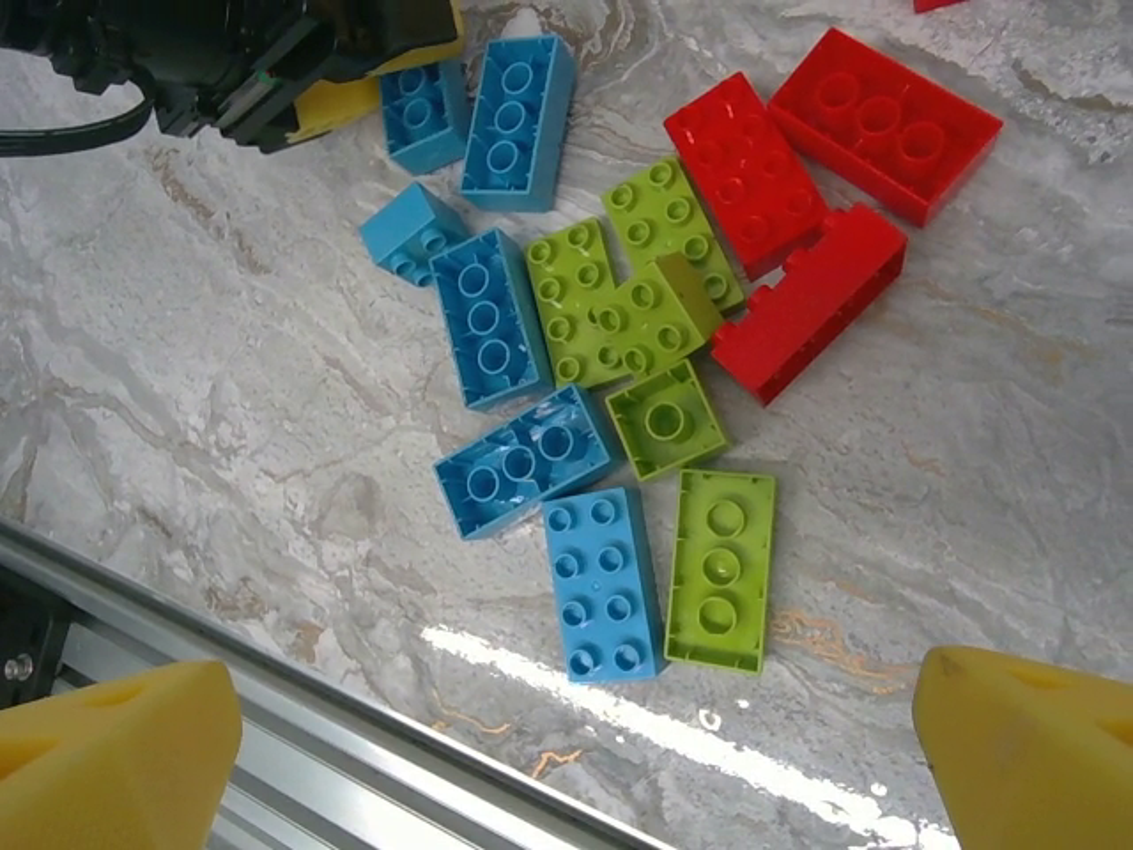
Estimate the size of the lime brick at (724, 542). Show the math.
True span ≈ 6.4 cm
Opposite edges: (712, 665), (731, 473)
Apparent span = √((731 - 712)² + (665 - 473)²) = 193 px
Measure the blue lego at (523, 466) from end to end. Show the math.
True span ≈ 6.6 cm
Opposite edges: (452, 509), (602, 420)
Apparent span = √((602 - 452)² + (509 - 420)²) = 174 px
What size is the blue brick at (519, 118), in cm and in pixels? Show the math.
True span ≈ 6.7 cm
Opposite edges: (504, 209), (534, 38)
Apparent span = √((534 - 504)² + (209 - 38)²) = 174 px
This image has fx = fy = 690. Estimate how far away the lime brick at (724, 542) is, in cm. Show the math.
Depth = focal length × true span / apparent span = 690 × 6.4 / 193 = 22.9 cm
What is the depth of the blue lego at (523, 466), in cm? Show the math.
Depth = focal length × true span / apparent span = 690 × 6.6 / 174 = 26.2 cm
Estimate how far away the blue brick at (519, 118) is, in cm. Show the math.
Depth = focal length × true span / apparent span = 690 × 6.7 / 174 = 26.6 cm
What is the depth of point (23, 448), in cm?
38.8
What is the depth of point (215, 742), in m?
0.089
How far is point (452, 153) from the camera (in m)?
0.289
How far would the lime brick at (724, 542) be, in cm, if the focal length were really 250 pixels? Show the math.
Depth = focal length × true span / apparent span = 250 × 6.4 / 193 = 8.3 cm
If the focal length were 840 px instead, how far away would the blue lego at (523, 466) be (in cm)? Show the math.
Depth = focal length × true span / apparent span = 840 × 6.6 / 174 = 31.9 cm
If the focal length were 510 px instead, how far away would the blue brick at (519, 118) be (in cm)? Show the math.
Depth = focal length × true span / apparent span = 510 × 6.7 / 174 = 19.6 cm
